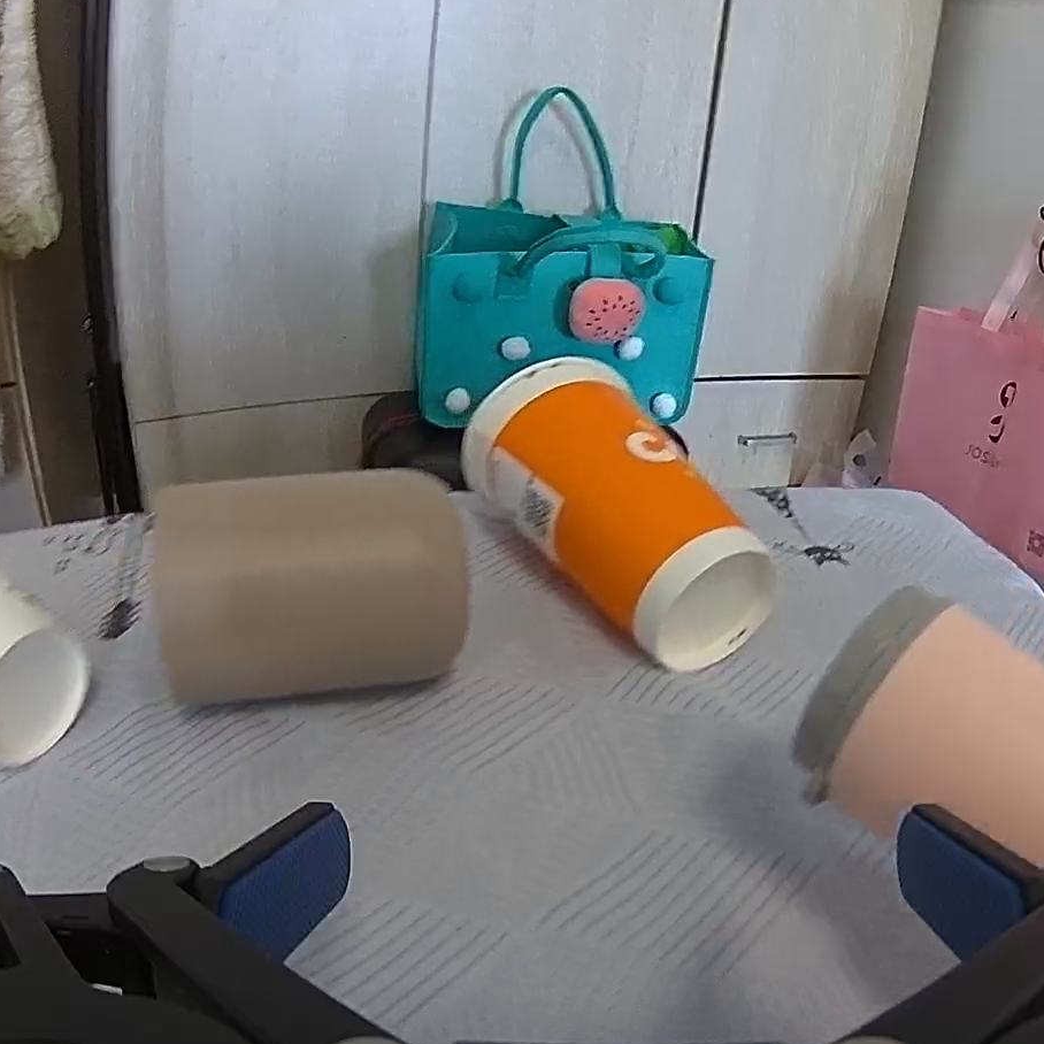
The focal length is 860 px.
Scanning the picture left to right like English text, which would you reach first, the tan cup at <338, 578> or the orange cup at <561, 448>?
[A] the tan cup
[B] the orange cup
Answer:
A
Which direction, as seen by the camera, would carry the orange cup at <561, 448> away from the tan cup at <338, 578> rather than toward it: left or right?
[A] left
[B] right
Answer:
B
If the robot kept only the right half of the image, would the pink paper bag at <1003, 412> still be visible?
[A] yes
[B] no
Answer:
A
